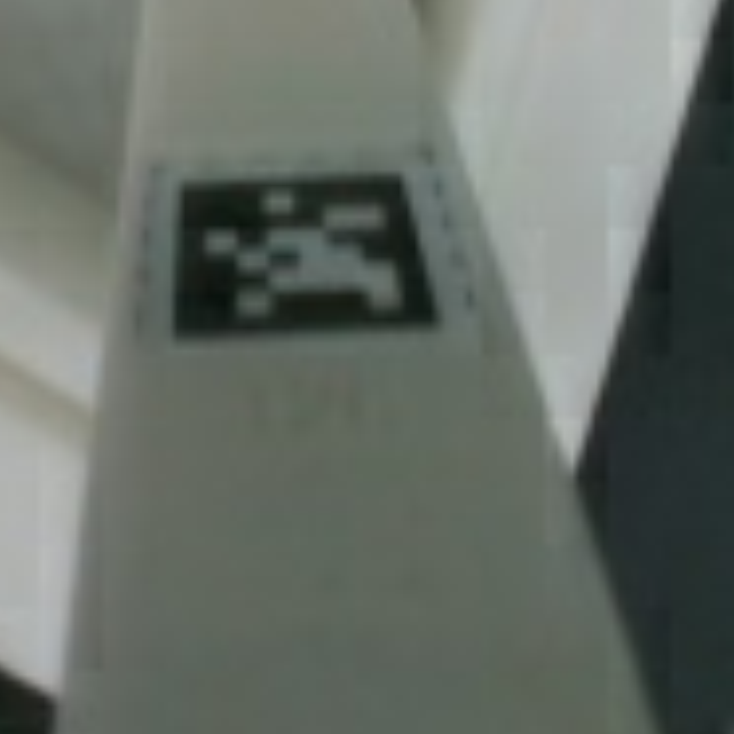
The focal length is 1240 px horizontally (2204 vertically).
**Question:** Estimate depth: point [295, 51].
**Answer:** 11.8cm

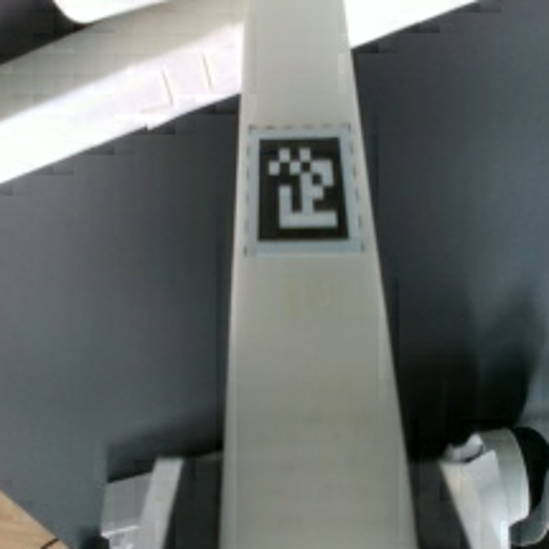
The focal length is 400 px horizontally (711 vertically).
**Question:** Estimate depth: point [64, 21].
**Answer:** 21.2cm

